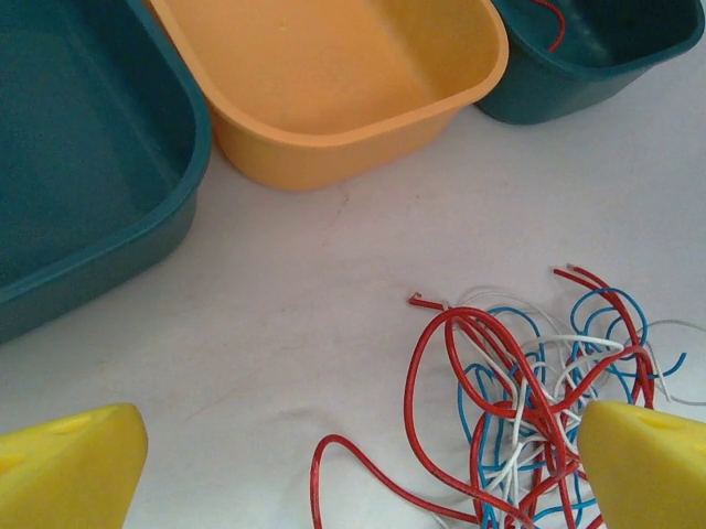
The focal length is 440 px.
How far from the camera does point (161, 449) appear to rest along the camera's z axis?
18.3 cm

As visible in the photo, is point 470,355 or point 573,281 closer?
point 470,355

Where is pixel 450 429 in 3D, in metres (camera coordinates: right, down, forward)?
(0.048, 0.083, 0.216)

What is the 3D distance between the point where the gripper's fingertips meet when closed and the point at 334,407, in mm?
118

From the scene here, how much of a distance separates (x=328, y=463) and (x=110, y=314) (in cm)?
11.9

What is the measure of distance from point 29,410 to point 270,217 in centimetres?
13.4

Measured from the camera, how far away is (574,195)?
0.287 metres

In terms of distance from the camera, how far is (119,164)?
8.47 inches

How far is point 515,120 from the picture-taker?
28.3cm

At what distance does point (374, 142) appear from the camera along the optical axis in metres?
0.202

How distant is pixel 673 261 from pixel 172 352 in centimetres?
31.5

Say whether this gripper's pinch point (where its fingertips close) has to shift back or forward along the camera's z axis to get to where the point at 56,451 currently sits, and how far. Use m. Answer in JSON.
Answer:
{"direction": "back", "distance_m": 0.023}

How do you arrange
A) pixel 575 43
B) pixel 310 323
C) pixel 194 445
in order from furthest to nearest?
pixel 575 43 > pixel 310 323 > pixel 194 445

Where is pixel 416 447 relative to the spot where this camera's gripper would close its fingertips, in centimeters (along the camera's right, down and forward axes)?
(2.7, 5.0, 10.6)

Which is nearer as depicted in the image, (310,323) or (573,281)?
(310,323)

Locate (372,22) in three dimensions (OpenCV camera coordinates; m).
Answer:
(0.012, -0.161, 0.288)

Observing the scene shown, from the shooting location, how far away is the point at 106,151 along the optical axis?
21.6cm

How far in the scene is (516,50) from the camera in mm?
235

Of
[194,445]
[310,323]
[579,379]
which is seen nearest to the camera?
[194,445]

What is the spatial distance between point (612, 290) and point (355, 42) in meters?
0.223

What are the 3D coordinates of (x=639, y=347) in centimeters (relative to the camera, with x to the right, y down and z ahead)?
(15.1, 4.4, 22.7)

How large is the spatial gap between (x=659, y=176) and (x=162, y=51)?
0.333 metres

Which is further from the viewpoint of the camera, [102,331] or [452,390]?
[452,390]

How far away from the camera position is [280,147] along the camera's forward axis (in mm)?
180

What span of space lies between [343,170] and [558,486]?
7.52 inches

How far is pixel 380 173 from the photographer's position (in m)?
0.255

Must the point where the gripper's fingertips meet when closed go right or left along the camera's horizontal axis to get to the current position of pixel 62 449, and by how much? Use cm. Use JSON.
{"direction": "left", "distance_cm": 5.0}
